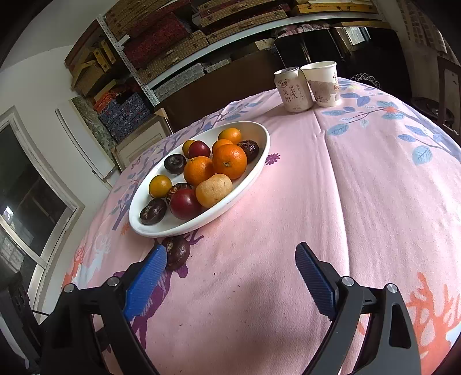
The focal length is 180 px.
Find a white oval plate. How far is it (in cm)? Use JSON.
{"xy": [255, 132], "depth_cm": 26.9}
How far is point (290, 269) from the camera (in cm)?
13.0
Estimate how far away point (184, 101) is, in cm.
105.5
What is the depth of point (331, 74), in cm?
22.1
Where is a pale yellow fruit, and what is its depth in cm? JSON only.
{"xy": [213, 189], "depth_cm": 18.3}
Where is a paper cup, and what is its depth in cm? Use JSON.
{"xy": [320, 74], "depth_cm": 22.7}
